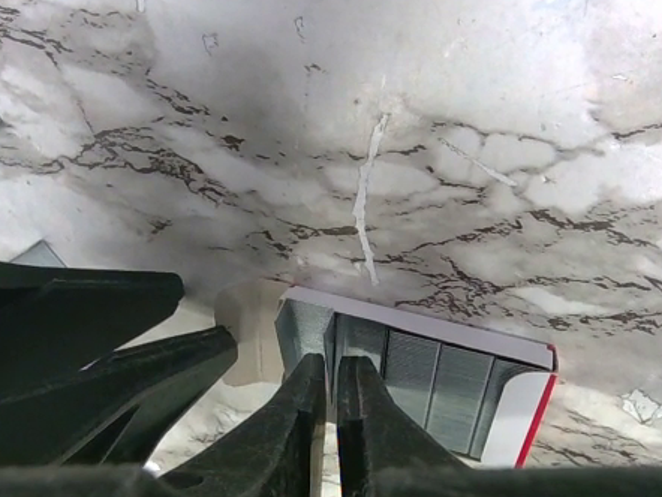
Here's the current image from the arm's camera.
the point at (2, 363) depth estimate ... 12.5 cm.
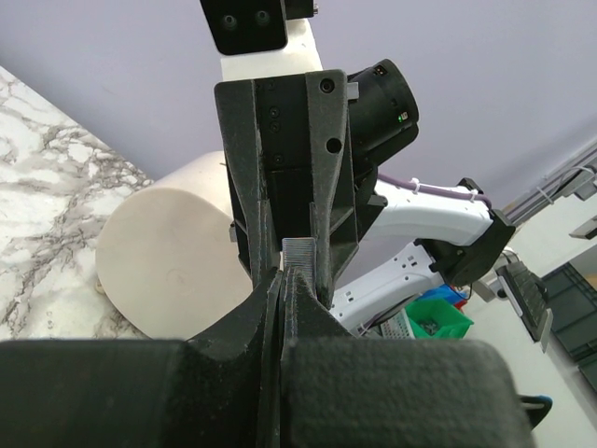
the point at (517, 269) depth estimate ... 78.5 cm.
